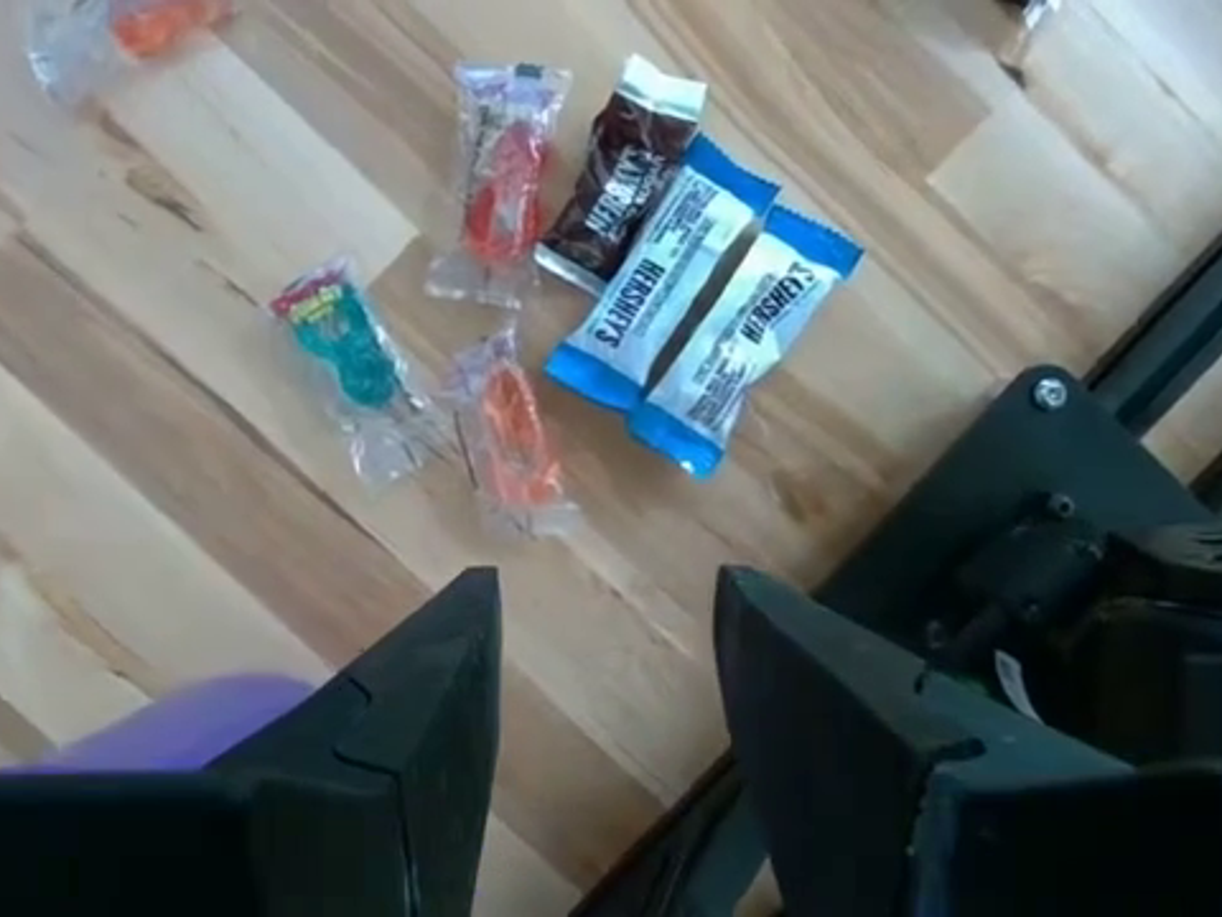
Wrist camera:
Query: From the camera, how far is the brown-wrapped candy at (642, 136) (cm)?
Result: About 26.7 cm.
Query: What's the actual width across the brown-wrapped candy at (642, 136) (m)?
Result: About 0.027 m.
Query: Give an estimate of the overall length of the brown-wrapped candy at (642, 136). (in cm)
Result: About 7.3 cm.
